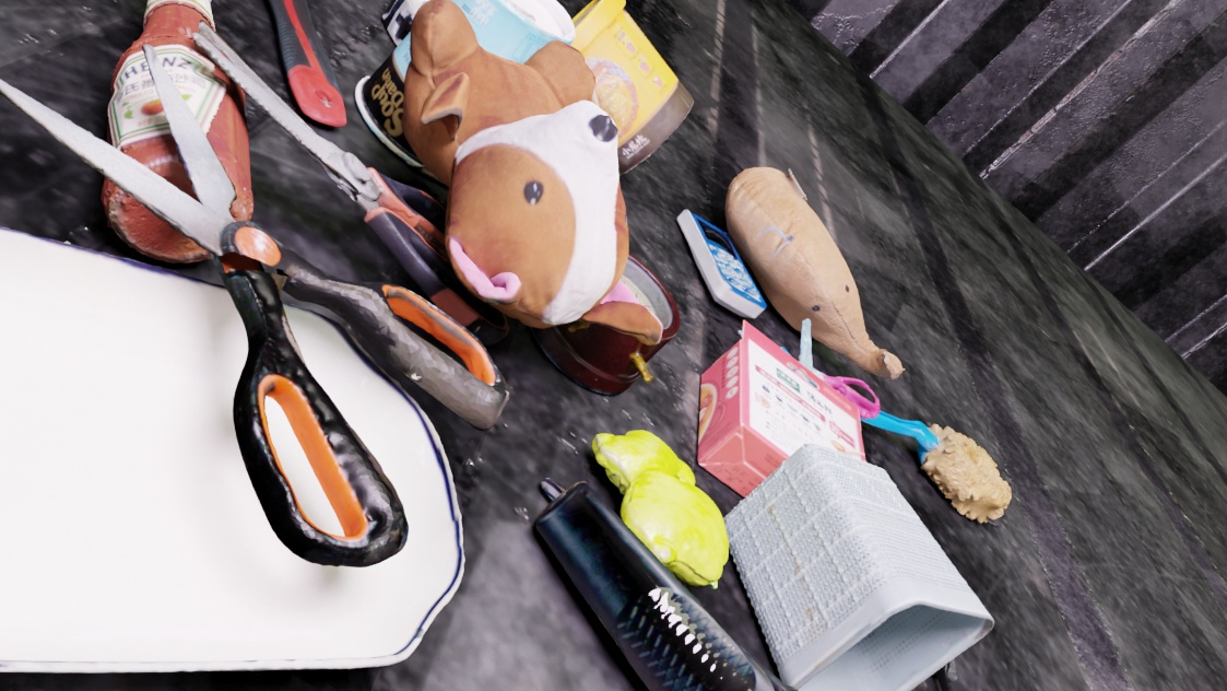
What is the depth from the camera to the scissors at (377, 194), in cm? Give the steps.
Edge pixels: (207, 26), (494, 344)
True size parallel to the image plane ≈ 21.8 cm
Size in pixels = sqrt((494 - 207)^2 + (344 - 26)^2) = 428 px
Focal length ≈ 1000 px
Distance = focal length * true size / size in pixels = 1000 * 21.8 / 428 = 50.9 cm
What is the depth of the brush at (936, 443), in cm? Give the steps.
Edge pixels: (810, 339), (1001, 517)
True size parallel to the image plane ≈ 21.6 cm
Size in pixels = sqrt((1001 - 810)^2 + (517 - 339)^2) = 261 px
Distance = focal length * true size / size in pixels = 1000 * 21.6 / 261 = 82.8 cm
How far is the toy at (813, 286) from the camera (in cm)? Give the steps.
Edge pixels: (751, 167), (870, 373)
True size parallel to the image plane ≈ 20.7 cm
Size in pixels = sqrt((870 - 751)^2 + (373 - 167)^2) = 238 px
Distance = focal length * true size / size in pixels = 1000 * 20.7 / 238 = 87.0 cm
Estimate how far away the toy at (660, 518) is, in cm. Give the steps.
Edge pixels: (598, 433), (723, 573)
True size parallel to the image plane ≈ 9.7 cm
Size in pixels = sqrt((723 - 598)^2 + (573 - 433)^2) = 188 px
Distance = focal length * true size / size in pixels = 1000 * 9.7 / 188 = 51.6 cm
